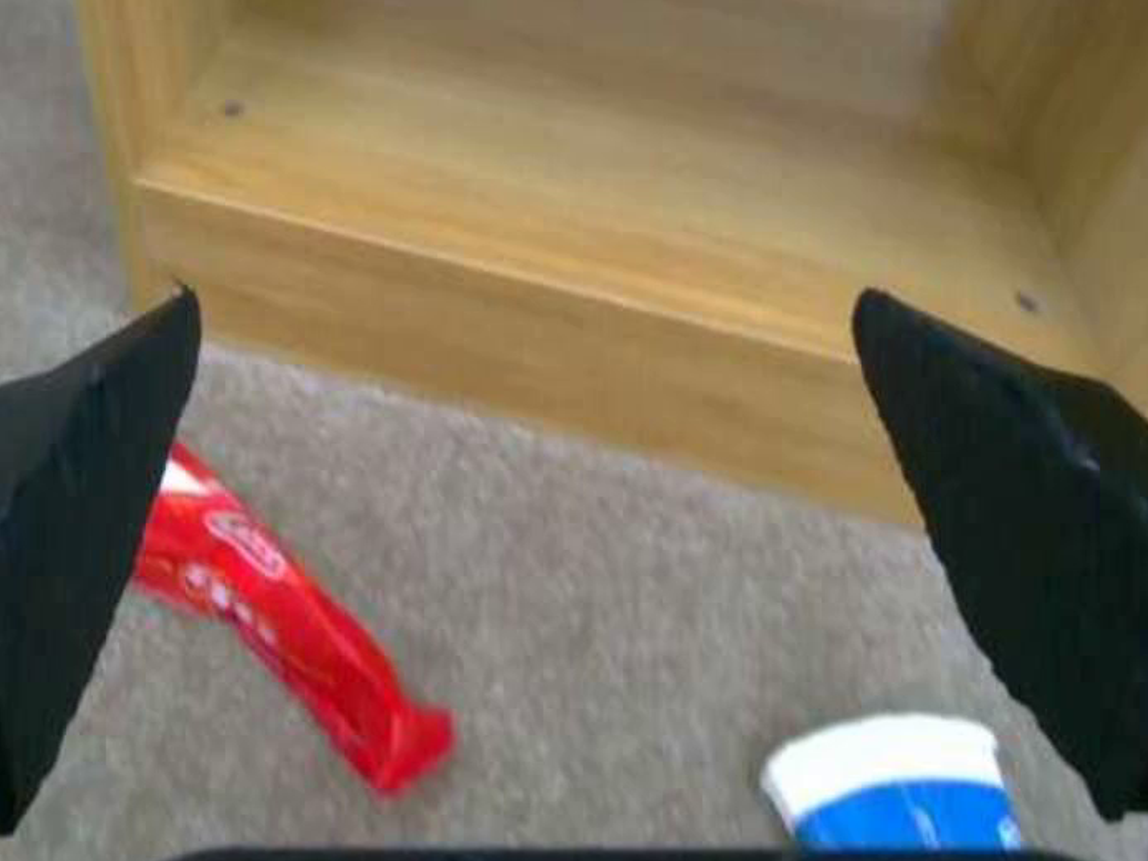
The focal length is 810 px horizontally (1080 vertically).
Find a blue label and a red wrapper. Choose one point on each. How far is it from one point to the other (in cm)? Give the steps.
Blue label: pixel (913, 815), depth ≈ 35.8 cm
Red wrapper: pixel (207, 558), depth ≈ 40.3 cm
Offset in the image plane ≈ 34.1 cm
Depth offset = 40.3 − 35.8 = 4.5 cm
Total distance = √(offset in the image plane² + depth offset²) = √(34.1² + 4.5²) = 34.4 cm
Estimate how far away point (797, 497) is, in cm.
49.6
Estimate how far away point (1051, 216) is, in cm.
51.3
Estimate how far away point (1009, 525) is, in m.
0.09
